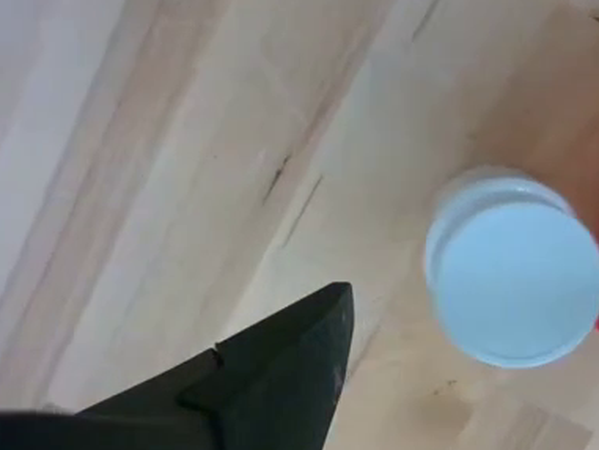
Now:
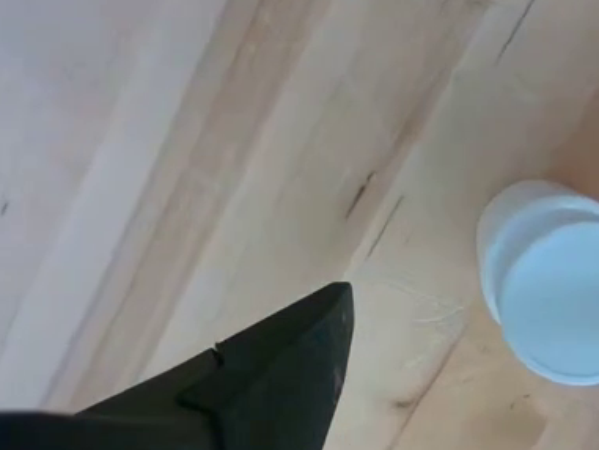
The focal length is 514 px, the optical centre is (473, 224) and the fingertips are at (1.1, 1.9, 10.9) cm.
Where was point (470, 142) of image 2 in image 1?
[387, 124]
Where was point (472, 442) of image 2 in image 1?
[399, 429]
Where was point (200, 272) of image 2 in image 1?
[117, 255]
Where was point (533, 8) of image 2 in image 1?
out of view
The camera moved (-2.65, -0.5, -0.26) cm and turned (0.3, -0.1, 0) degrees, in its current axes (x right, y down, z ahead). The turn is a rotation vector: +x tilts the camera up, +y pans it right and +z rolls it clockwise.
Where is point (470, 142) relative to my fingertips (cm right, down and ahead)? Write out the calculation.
In image 1: (387, 124)
Lens distortion: small
Without the rotation = (387, 124) rotated by (-0.3, 0.1, 0) degrees = (388, 127)
Shift in x = 388 − 470 = -82 px
Pixels from centre = 388 − 473 = -85 px
Depth = (focal length × move right − pixels from centre × move ahead) / shift = (514 × (-2.65) − (-85) × (-0.26)) / (-82) = (-1362.1 − 22.1) / (-82) = -1384.2 / (-82) = 16.9 cm
Right of the camera = (x − centre x) × depth / focal length = (470 − 473) × 16.9 / 514 = -0.1 cm
Down from the camera = (y − centre y) × depth / focal length = (142 − 224) × 16.9 / 514 = -2.7 cm
From the fingertips = (right, down, depth) − fingertips = (-0.1, -2.7, 16.9) − (1.1, 1.9, 10.9) = (-1.2, -4.6, 6.0) cm
Would the fingertips close on that exact spot? no
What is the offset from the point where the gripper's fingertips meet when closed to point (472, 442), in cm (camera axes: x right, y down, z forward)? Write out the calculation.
In image 1: (399, 429)
Lens distortion: small
Without the rotation = (399, 429) rotated by (-0.3, 0.1, 0) degrees = (400, 432)
Shift in x = 400 − 472 = -72 px
Pixels from centre = 400 − 473 = -73 px
Depth = (focal length × move right − pixels from centre × move ahead) / shift = (514 × (-2.65) − (-73) × (-0.26)) / (-72) = (-1362.1 − 18.98) / (-72) = -1381.08 / (-72) = 19.2 cm
Right of the camera = (x − centre x) × depth / focal length = (472 − 473) × 19.2 / 514 = 0.0 cm
Down from the camera = (y − centre y) × depth / focal length = (442 − 224) × 19.2 / 514 = 8.1 cm
From the fingertips = (right, down, depth) − fingertips = (0.0, 8.1, 19.2) − (1.1, 1.9, 10.9) = (-1.1, 6.2, 8.3) cm
Would the fingertips close on that exact spot? no
